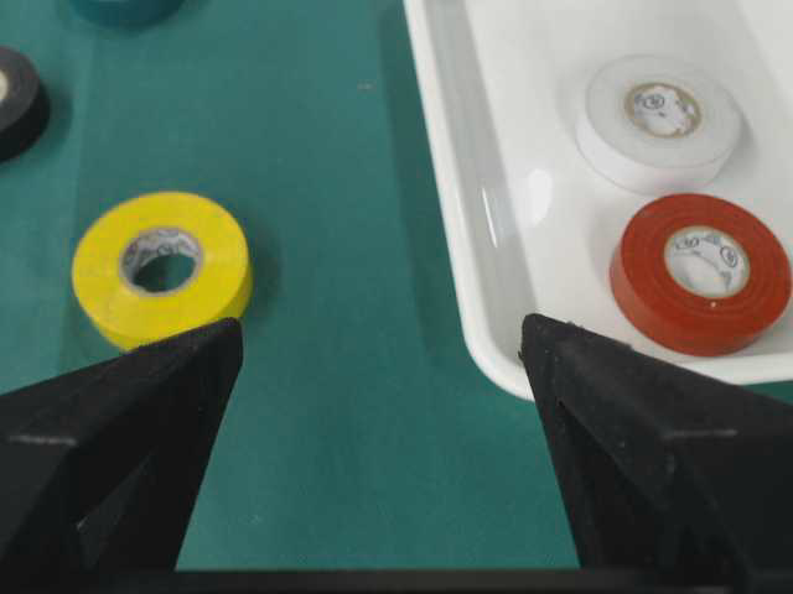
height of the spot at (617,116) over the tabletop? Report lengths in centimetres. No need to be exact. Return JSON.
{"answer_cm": 2}

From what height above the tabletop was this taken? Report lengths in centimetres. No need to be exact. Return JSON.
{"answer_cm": 31}

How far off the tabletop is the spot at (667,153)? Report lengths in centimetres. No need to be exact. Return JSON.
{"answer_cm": 2}

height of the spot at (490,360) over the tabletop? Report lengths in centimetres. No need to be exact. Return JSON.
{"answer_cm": 4}

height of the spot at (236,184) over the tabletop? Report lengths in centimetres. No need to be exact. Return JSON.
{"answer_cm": 0}

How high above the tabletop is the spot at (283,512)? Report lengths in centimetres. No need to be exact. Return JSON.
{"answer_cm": 0}

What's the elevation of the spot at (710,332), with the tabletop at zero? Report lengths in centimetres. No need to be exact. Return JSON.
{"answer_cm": 2}

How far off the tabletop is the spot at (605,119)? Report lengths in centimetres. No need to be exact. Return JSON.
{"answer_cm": 2}

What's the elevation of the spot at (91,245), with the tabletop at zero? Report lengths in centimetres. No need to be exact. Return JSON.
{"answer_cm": 2}

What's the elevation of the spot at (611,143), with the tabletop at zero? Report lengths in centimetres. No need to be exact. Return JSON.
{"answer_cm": 2}

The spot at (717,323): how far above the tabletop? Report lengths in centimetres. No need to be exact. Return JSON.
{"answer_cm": 2}

